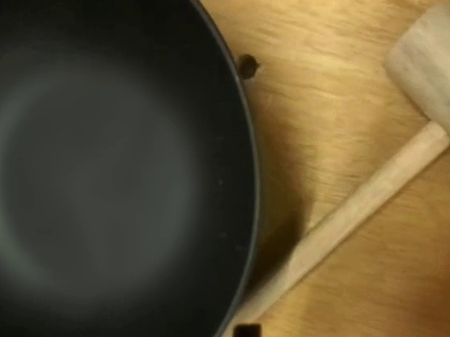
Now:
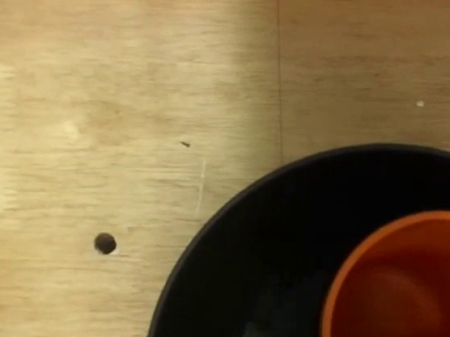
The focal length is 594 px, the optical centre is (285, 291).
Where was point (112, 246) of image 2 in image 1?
out of view
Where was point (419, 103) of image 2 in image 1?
out of view
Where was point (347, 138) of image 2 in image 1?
out of view
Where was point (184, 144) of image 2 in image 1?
out of view
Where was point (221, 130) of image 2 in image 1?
out of view
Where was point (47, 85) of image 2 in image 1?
out of view
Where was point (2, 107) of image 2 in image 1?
out of view
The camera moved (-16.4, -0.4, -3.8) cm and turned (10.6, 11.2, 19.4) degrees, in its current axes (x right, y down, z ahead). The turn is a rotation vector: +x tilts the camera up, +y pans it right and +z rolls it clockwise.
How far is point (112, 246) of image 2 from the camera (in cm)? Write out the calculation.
Match in image 1: out of view, so can't triangulate
Estimated depth ≈ 26.9 cm
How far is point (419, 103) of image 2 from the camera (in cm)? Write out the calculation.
Match in image 1: out of view, so can't triangulate
Estimated depth ≈ 27.7 cm
